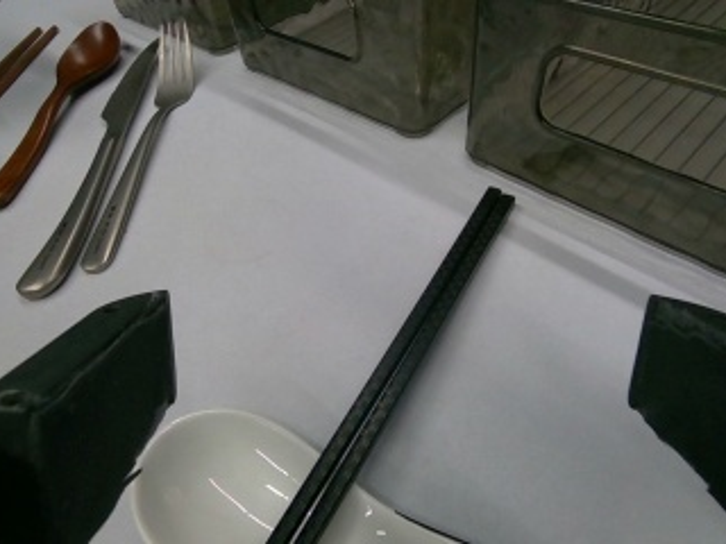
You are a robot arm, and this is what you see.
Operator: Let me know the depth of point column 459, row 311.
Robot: Close to 176 millimeters.
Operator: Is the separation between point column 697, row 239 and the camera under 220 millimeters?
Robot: Yes
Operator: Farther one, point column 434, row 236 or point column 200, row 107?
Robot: That's point column 200, row 107.
